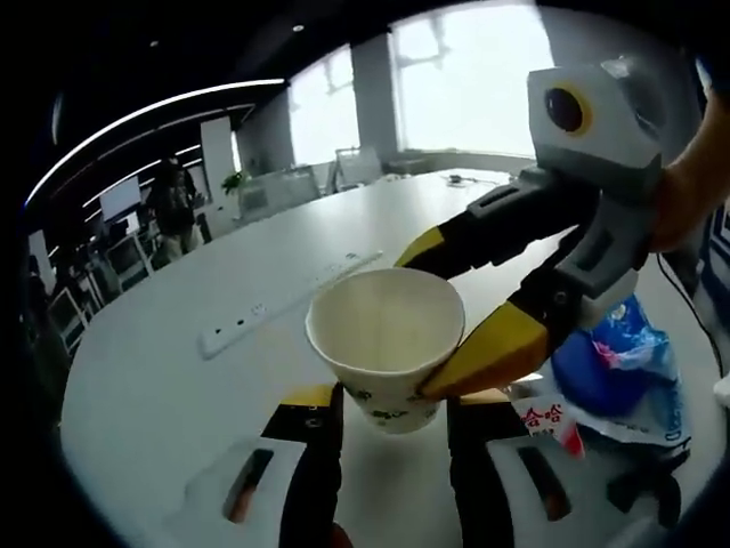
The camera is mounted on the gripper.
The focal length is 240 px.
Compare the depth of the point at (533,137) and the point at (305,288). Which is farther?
the point at (305,288)
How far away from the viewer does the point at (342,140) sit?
approx. 296.1 centimeters
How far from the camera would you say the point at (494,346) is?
approx. 7.4 centimeters
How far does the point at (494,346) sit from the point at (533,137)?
approx. 11.5 centimeters
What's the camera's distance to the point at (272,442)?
approx. 5.7 centimeters
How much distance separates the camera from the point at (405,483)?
approx. 10.4 centimeters
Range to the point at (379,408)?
approx. 9.3 centimeters
